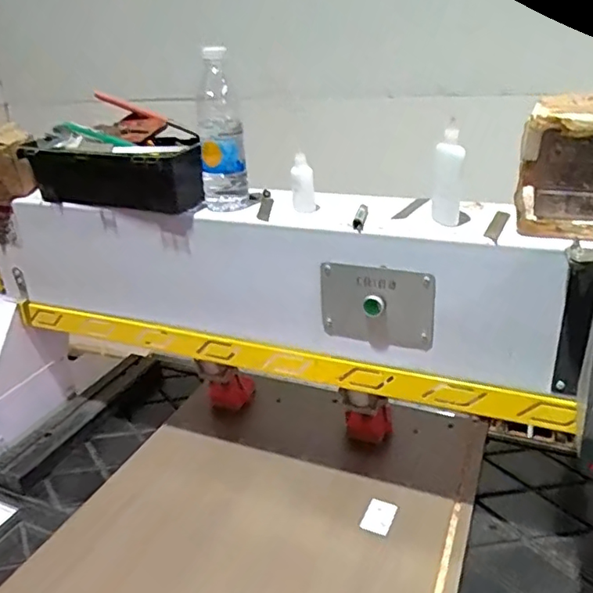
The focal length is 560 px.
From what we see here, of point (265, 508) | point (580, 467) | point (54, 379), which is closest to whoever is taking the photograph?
point (265, 508)

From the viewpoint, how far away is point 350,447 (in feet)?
3.424

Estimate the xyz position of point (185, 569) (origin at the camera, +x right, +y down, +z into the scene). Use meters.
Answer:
(-0.157, 0.388, 0.803)

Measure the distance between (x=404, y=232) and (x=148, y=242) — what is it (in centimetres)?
40.5

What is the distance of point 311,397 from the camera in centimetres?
114.6

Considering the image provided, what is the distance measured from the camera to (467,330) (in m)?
0.716

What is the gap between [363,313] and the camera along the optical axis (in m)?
0.755

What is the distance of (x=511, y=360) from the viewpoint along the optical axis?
70.9 cm

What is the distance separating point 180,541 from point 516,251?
0.631 m

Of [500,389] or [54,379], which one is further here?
[54,379]

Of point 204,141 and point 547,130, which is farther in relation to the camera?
point 204,141

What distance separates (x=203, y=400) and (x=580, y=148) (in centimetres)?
80.2

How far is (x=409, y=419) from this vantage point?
1.066 m

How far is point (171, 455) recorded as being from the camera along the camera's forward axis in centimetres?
100.9

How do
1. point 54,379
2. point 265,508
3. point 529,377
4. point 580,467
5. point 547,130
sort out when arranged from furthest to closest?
1. point 54,379
2. point 580,467
3. point 265,508
4. point 529,377
5. point 547,130

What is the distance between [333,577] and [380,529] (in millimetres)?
109

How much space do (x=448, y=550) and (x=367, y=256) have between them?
0.440m

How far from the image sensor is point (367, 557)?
2.615 feet

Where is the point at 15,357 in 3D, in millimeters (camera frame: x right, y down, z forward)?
(-522, 112, 1038)

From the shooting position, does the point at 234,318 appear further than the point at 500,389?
Yes

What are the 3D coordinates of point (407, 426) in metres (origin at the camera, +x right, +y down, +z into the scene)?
(0.205, 0.242, 1.053)

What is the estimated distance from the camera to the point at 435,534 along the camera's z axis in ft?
2.726

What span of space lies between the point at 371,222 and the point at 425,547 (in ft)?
1.533
